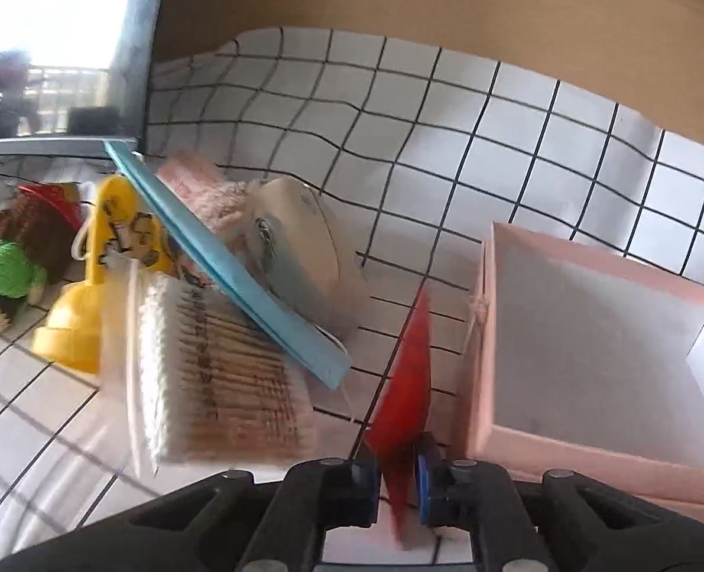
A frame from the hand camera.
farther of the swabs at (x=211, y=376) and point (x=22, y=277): point (x=22, y=277)
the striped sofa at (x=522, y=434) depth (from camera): not in the image
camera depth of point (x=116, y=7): 25.1 centimeters
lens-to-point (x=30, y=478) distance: 15.0 centimeters
